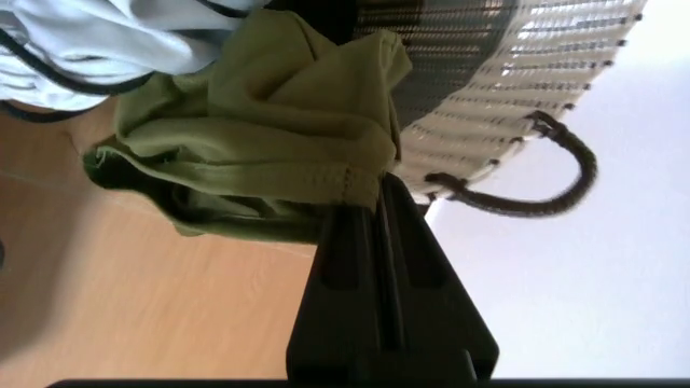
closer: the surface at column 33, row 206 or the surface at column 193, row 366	The surface at column 33, row 206
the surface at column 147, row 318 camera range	25.5 inches
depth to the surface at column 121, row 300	23.9 inches
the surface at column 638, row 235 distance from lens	22.0 inches
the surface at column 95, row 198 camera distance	20.5 inches
